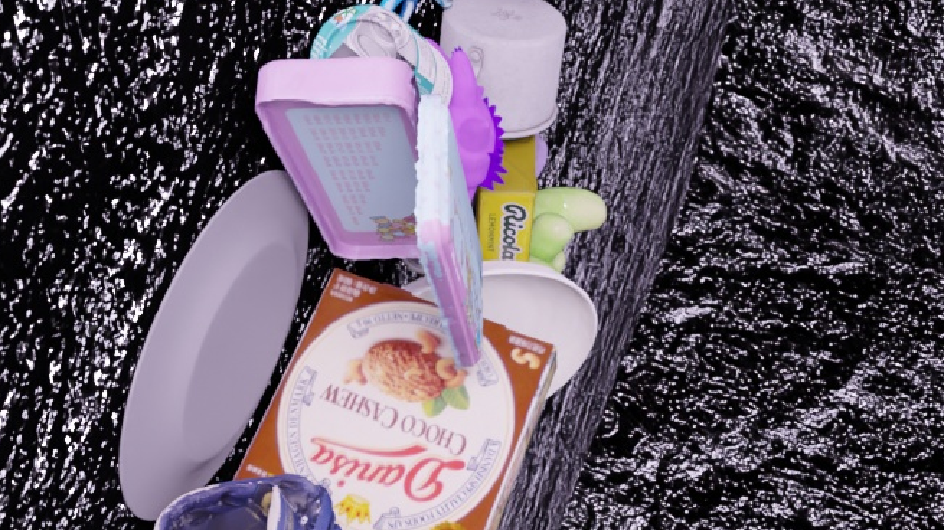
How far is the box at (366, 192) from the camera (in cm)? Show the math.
Edges: (307, 59), (474, 364)
Physical size ~ 17.2 cm
Apparent size = sqrt((474 - 307)**2 + (364 - 59)**2) = 348 px
Focal length ~ 1320 px
Distance = focal length * physical size / apparent size = 1320 * 17.2 / 348 = 65.2 cm
